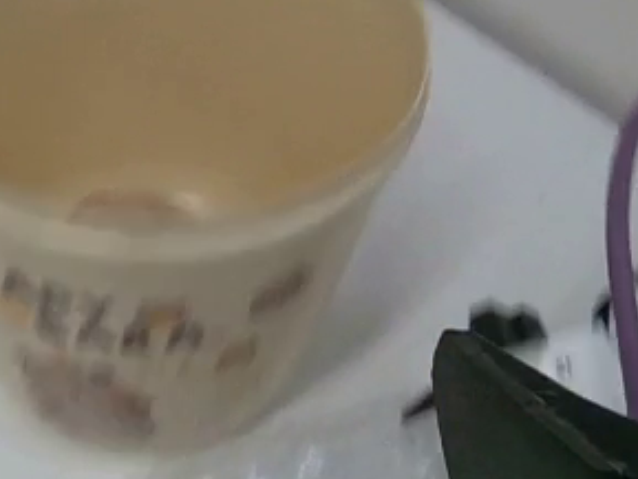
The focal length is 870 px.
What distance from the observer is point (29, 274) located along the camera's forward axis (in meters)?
0.340

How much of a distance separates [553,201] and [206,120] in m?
0.268

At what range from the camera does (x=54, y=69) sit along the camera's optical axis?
0.477m

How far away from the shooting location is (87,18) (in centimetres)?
46.9

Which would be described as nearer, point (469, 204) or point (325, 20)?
point (325, 20)

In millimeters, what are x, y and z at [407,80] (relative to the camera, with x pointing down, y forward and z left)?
(-67, 371, -36)

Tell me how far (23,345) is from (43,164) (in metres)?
0.167

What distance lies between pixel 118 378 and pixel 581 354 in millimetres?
208

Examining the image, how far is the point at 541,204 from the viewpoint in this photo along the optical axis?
0.643 m

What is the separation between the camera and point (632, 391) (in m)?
0.295

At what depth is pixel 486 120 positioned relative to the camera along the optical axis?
2.247 feet

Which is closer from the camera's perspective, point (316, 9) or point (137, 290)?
point (137, 290)

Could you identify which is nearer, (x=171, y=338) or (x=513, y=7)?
(x=171, y=338)

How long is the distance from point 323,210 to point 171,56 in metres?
0.202

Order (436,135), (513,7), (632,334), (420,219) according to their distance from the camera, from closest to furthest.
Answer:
(632,334) → (420,219) → (436,135) → (513,7)

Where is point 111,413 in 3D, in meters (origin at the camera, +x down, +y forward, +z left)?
(0.088, 0.431, 0.105)

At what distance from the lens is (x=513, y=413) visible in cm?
11.2

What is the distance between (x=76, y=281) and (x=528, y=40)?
1.833 feet

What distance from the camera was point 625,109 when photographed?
74.9 cm

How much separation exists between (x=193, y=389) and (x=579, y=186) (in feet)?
1.201

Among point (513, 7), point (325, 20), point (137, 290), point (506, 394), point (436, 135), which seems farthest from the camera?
point (513, 7)

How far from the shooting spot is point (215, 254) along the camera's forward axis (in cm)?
33.0

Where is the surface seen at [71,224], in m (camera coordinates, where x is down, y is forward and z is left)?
(-0.006, 0.310, 0.090)
